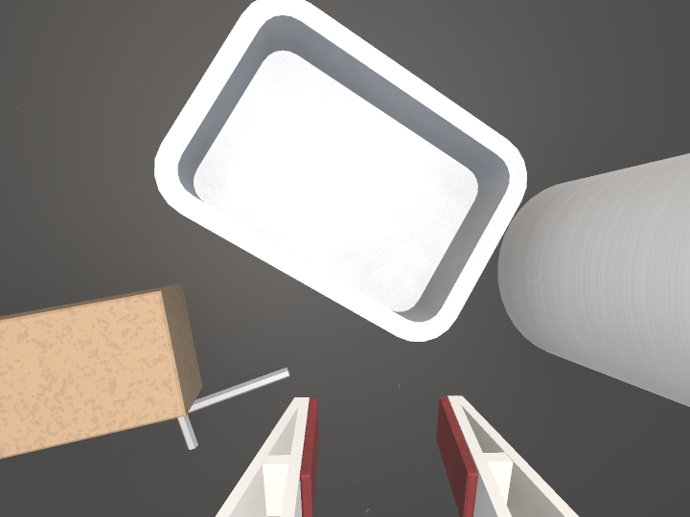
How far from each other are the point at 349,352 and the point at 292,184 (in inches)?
2.96

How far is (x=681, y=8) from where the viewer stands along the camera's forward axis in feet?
0.634

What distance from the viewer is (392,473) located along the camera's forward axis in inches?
6.89

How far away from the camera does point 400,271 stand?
0.170 metres

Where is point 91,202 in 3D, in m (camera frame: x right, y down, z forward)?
(-0.098, -0.022, 0.153)

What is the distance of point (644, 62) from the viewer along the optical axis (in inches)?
7.51

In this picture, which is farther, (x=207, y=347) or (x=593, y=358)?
(x=207, y=347)

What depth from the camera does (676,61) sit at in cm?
19.3

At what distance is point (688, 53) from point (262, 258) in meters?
0.229

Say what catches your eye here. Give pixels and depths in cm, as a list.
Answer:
- tray (341, 169): 16.5 cm
- box (95, 369): 12.7 cm
- hex key (224, 396): 15.9 cm

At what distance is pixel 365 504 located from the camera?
0.173 metres

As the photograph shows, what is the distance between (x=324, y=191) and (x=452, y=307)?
6.9cm

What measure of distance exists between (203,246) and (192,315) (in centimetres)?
2.8

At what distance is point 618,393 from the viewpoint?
0.632 ft

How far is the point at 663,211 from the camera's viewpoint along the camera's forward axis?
0.108 meters

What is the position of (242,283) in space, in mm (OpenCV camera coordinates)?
(-42, 10, 163)

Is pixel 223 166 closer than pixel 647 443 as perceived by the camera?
Yes

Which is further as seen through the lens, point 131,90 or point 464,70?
point 464,70
